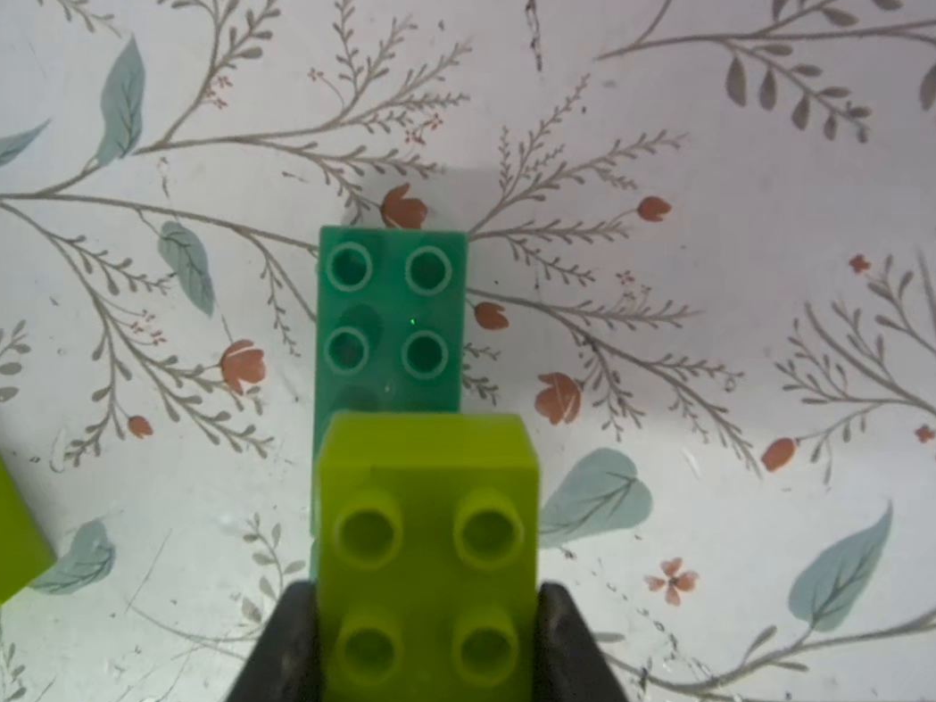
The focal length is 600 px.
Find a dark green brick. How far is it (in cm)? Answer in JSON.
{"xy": [392, 313], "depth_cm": 12.6}
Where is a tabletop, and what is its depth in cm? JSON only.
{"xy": [875, 313], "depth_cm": 13.8}
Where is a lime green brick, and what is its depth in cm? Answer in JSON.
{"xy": [426, 498], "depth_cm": 8.2}
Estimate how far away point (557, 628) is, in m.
0.08
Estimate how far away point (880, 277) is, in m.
0.14
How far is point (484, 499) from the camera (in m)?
0.08
